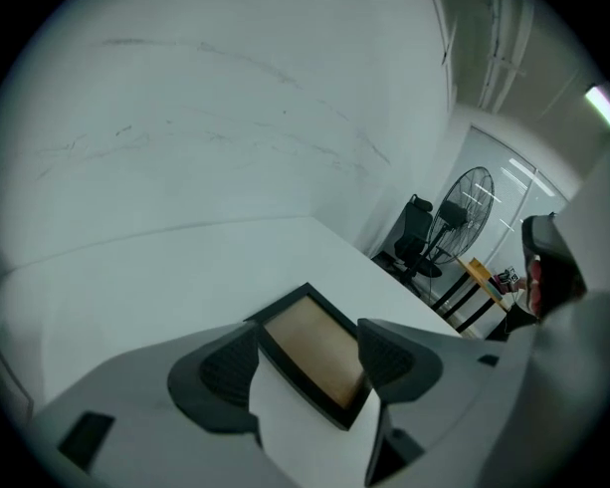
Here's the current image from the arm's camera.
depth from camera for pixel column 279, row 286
9.5in
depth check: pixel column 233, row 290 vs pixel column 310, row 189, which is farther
Pixel column 310, row 189
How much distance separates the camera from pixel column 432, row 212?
70.5in
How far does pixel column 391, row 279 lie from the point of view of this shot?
13.6in
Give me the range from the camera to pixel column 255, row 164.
11.2in
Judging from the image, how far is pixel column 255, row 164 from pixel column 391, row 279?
16.4in
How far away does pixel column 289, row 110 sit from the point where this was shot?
9.8in
